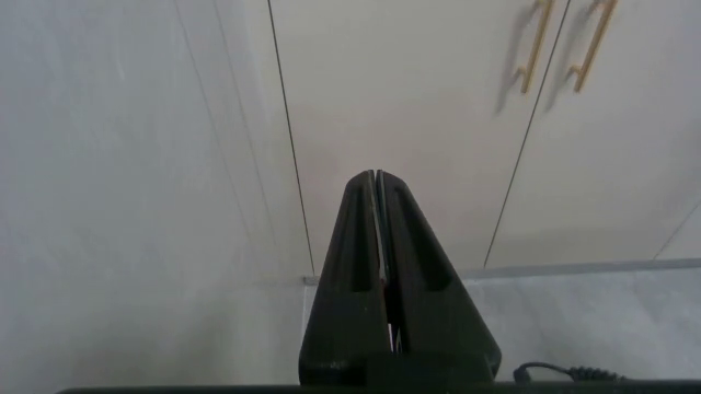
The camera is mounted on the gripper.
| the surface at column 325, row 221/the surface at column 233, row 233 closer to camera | The surface at column 233, row 233. |
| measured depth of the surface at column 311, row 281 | 874 mm. |
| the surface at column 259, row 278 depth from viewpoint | 496 mm. |
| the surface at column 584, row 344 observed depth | 783 mm. |
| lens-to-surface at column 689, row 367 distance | 739 mm. |
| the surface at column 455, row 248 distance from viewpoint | 832 mm. |
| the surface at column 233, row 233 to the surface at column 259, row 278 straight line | 116 mm. |
